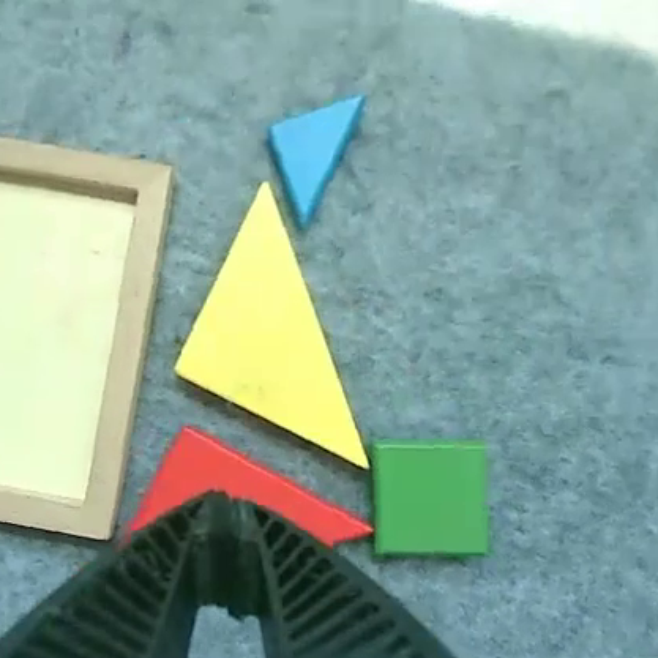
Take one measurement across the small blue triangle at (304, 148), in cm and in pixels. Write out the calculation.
Physical span ≈ 2.5 cm
Opposite edges: (268, 130), (338, 165)
Span in pixels = √((338 - 268)² + (165 - 130)²) = 78 px
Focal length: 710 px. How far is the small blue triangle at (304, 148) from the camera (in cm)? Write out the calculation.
Depth = focal length × physical span / span in pixels = 710 × 2.5 / 78 = 22.8 cm
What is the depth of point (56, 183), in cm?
22.5
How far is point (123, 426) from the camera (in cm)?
21.9
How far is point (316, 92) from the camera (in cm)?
23.1
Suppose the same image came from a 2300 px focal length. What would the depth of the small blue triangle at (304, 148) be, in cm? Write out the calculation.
Depth = focal length × physical span / span in pixels = 2300 × 2.5 / 78 = 73.7 cm
